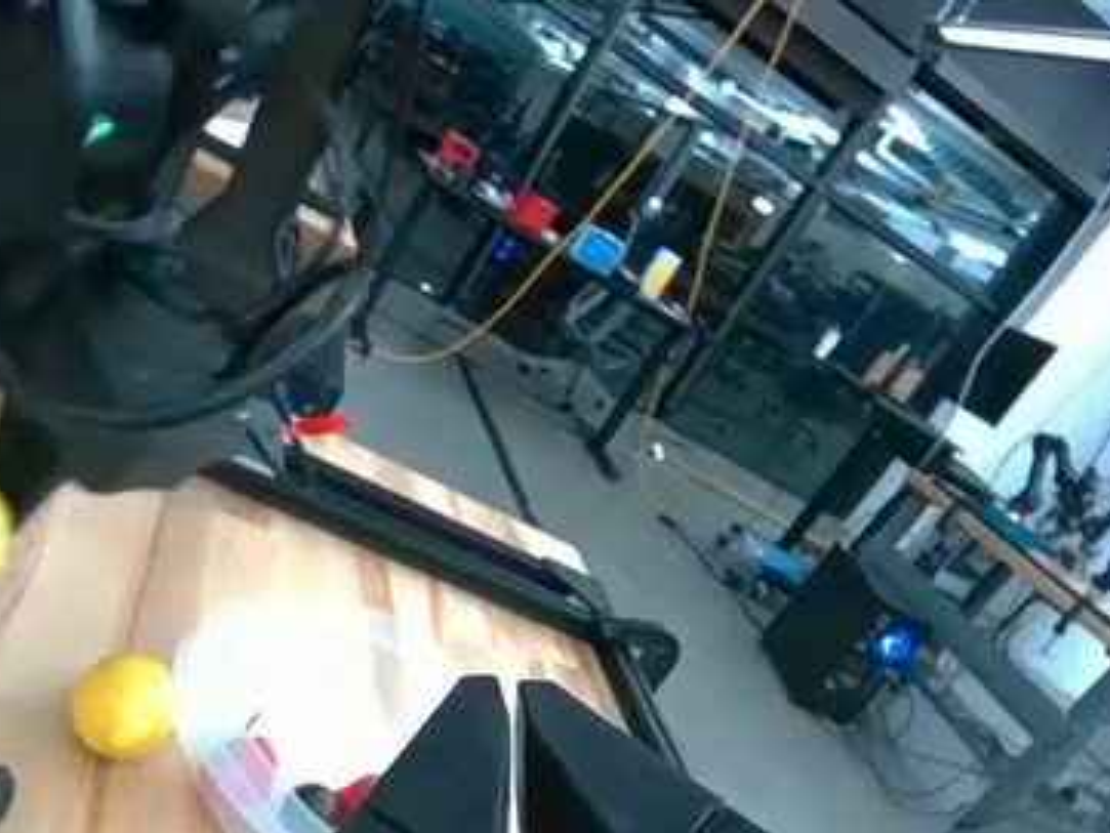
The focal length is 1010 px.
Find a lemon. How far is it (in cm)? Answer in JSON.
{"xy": [124, 696], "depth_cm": 40.5}
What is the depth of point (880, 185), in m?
4.582
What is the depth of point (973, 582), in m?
3.676
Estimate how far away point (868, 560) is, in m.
3.644
